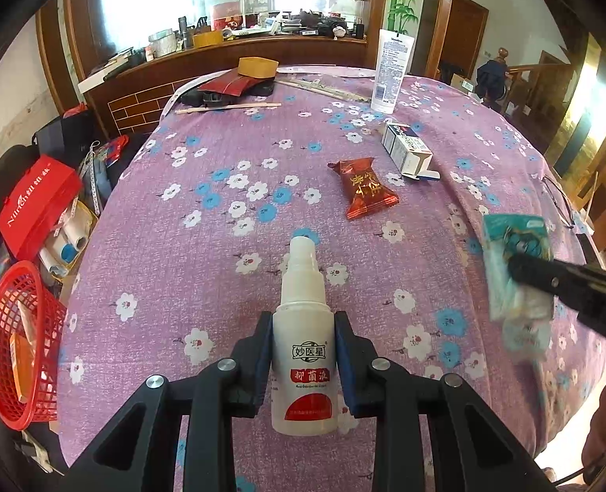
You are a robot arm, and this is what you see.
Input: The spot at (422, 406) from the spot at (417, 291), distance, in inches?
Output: roughly 5.2 inches
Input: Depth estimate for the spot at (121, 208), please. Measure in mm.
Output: roughly 223 millimeters
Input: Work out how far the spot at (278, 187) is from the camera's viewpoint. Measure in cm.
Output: roughly 24.4 centimeters
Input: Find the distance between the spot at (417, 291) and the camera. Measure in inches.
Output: roughly 7.1 inches
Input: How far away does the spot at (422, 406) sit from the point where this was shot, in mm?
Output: roughly 59 millimeters
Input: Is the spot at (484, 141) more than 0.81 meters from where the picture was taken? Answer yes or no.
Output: no
